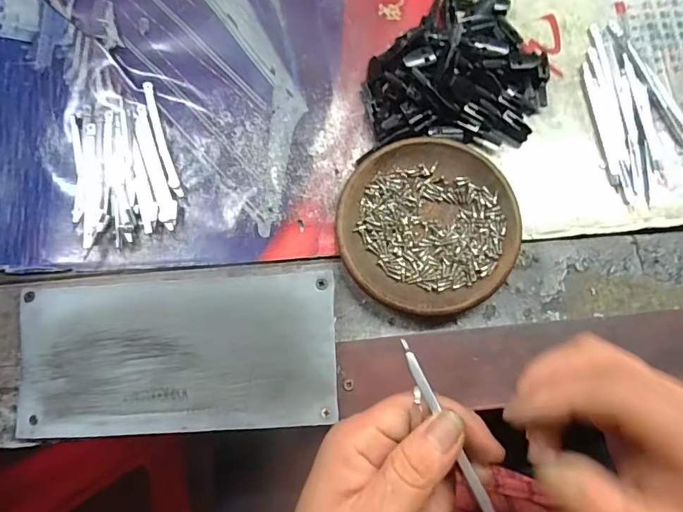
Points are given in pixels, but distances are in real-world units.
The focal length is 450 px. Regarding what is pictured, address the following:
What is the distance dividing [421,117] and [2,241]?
296mm

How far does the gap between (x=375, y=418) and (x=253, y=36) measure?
0.279 meters

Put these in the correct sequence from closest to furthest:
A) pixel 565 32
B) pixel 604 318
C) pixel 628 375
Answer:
pixel 628 375
pixel 604 318
pixel 565 32

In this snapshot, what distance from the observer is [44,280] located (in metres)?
0.302

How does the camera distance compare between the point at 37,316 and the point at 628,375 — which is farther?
the point at 37,316

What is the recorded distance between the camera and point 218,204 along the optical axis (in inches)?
12.33

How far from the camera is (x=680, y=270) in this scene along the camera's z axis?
0.973 feet

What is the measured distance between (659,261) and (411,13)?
0.247 meters

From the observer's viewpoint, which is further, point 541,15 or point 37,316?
point 541,15

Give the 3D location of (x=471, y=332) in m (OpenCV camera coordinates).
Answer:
(0.084, 0.049, 0.293)

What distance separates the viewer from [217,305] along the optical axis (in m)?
0.292

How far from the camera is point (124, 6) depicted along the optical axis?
343 mm

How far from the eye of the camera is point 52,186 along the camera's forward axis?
319 millimetres

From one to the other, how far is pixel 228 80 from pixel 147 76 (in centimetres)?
5.8

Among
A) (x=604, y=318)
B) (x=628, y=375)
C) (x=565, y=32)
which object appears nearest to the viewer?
(x=628, y=375)

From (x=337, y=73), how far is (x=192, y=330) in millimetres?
206

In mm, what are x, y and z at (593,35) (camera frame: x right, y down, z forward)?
(183, -160, 328)

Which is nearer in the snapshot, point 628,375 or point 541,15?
point 628,375

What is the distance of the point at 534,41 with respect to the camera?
329 millimetres

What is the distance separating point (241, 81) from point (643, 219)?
0.960 ft

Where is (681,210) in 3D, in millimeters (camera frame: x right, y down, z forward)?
(226, -31, 300)

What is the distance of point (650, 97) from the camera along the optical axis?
314 mm

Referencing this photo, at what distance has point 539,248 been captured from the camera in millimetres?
302
